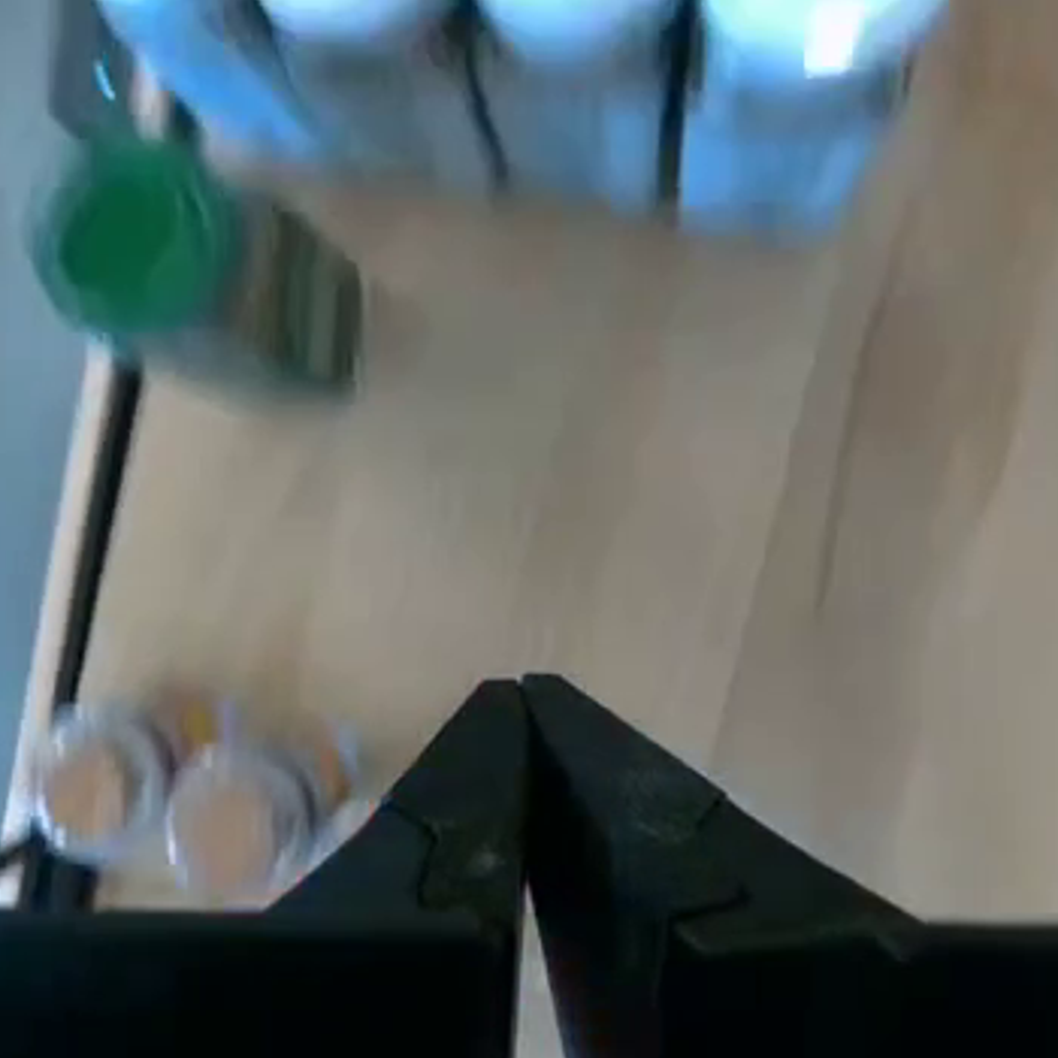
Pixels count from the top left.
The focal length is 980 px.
> If someone blew on the green lid from the side facing away from the middle of the photo, which way would it drift in the image, left or right?
right
> If only the left half of the picture were blacked out, would the green-lidded jar be mostly blacked out too?
yes
